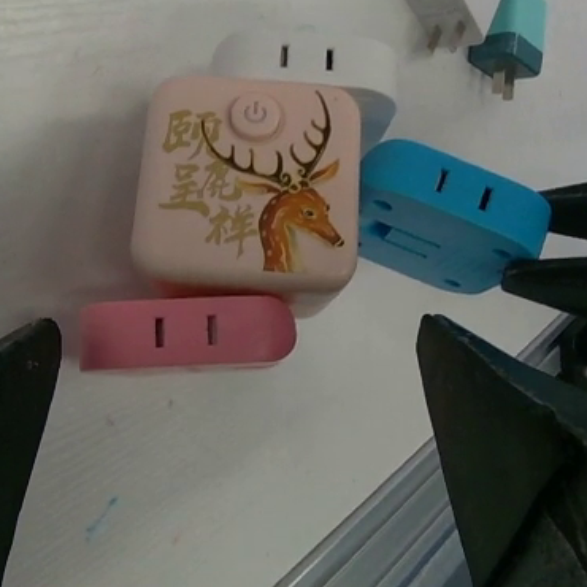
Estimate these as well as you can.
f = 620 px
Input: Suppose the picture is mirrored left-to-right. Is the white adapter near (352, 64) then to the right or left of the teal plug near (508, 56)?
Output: right
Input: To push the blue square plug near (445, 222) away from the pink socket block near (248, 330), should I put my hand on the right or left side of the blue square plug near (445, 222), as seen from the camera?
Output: left
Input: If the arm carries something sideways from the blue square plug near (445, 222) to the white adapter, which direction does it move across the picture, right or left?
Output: left
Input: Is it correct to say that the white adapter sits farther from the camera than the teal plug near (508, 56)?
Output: no
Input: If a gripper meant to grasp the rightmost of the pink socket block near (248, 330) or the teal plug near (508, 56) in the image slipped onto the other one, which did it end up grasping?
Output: the pink socket block
